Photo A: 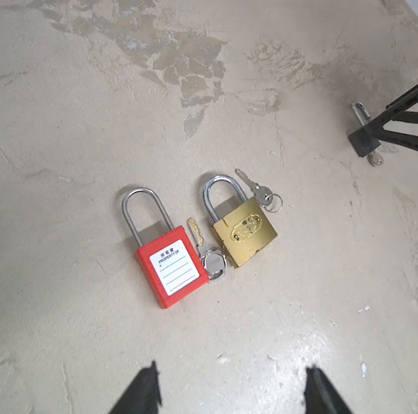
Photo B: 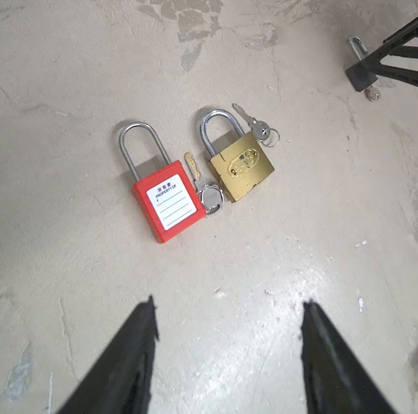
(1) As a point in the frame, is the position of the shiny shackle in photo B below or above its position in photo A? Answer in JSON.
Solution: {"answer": "above"}
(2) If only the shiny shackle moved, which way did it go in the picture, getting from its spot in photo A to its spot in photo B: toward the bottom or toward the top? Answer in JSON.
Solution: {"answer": "toward the top"}
